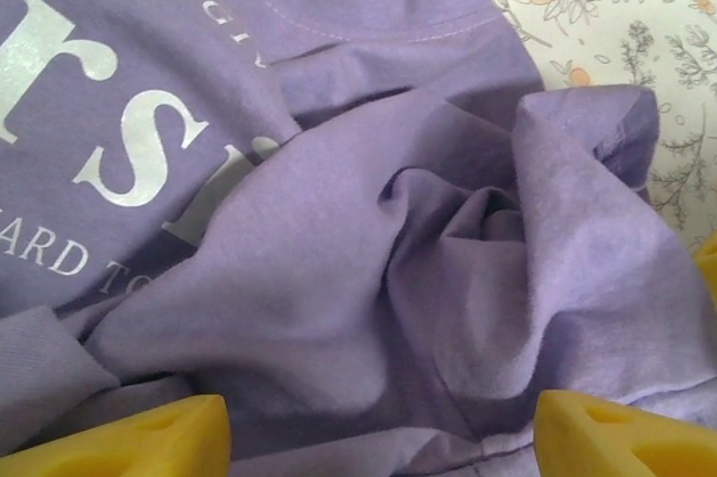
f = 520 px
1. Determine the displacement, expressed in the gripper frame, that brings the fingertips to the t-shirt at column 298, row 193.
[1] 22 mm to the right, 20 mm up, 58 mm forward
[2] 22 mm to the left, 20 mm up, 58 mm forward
2
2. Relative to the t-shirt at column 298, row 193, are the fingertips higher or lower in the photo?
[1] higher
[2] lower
2
